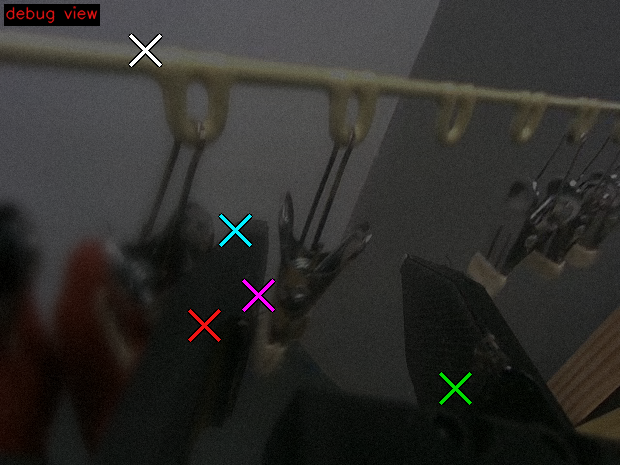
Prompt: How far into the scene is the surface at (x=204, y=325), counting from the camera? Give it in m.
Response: ~0.06 meters.

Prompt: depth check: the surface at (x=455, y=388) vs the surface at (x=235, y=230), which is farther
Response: The surface at (x=235, y=230).

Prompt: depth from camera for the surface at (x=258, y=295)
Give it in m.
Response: ~0.07 meters.

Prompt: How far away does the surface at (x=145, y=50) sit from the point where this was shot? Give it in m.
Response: ~0.09 meters.

